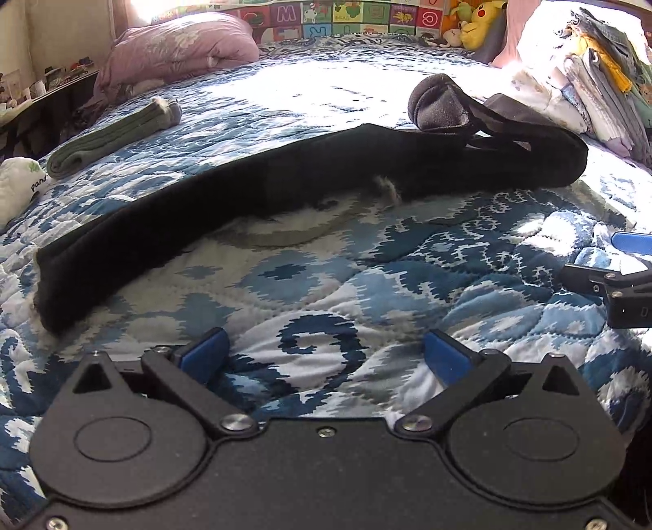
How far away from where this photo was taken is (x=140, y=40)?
0.800m

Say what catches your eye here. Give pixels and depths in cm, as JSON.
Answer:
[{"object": "colourful alphabet play mat", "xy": [350, 16], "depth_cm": 133.1}, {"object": "pink pillow", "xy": [179, 49], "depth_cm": 86.6}, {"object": "long black garment", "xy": [253, 195], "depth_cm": 20.1}]

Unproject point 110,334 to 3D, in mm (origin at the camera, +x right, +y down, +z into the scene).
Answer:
(-125, 42, 140)

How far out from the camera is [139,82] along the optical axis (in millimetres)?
927

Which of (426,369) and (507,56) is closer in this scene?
(426,369)

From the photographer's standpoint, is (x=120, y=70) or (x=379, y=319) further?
(x=120, y=70)

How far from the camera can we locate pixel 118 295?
6.22 inches

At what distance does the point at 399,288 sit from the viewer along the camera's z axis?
0.529ft

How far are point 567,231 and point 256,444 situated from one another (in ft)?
0.861

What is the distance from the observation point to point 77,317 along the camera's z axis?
143mm

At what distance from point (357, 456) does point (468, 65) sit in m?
1.480

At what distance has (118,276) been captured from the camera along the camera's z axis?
0.161 metres

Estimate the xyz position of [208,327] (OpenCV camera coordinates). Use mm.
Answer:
(-61, 33, 144)

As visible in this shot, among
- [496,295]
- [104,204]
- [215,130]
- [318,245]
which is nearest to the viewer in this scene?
[496,295]

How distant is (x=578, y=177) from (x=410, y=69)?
2.308 ft

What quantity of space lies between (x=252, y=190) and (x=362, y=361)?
13.2 cm

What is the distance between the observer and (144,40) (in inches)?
31.70

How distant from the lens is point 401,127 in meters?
0.343
